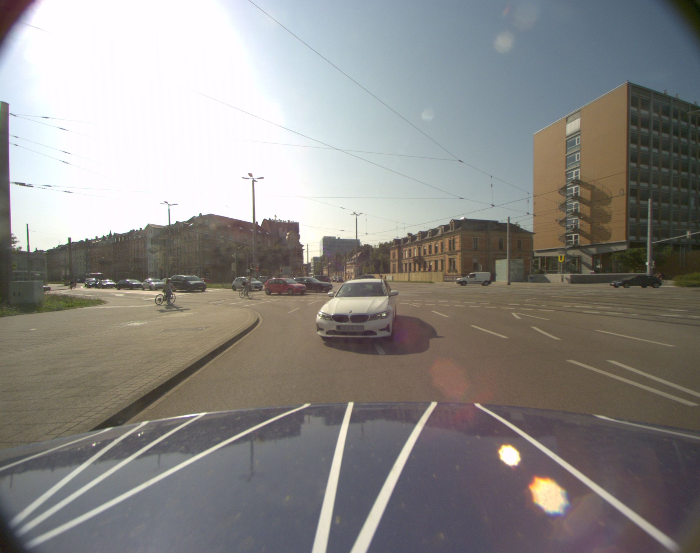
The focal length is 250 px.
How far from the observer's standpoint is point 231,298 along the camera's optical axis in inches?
782

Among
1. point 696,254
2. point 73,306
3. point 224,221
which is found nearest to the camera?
point 73,306

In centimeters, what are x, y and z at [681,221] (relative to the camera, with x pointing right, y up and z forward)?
(7193, 1261, 5360)

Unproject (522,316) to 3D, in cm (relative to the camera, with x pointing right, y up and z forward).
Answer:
(654, -143, 938)

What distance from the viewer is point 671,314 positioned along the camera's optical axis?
9.68m

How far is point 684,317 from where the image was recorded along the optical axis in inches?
354

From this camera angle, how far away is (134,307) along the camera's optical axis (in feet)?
47.1

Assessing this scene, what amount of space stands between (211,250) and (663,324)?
76.5 m

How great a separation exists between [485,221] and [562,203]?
17.3 metres

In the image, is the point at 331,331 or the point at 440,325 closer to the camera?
the point at 331,331

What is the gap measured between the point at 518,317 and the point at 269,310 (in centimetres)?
1111

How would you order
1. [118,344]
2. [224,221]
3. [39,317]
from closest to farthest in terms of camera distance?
[118,344], [39,317], [224,221]

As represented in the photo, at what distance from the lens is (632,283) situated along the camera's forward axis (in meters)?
28.6

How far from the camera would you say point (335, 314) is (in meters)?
5.65

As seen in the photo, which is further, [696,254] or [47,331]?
[696,254]

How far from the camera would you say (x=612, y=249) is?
4999 centimetres

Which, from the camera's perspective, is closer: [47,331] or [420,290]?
[47,331]

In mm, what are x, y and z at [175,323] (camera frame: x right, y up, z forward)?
(-6676, -1674, 9355)

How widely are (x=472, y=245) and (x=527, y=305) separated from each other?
145 ft

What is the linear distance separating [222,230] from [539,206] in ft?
280

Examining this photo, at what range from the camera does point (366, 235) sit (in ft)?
76.2

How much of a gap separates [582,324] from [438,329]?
4.74 meters

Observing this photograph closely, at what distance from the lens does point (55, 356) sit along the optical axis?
5514 millimetres
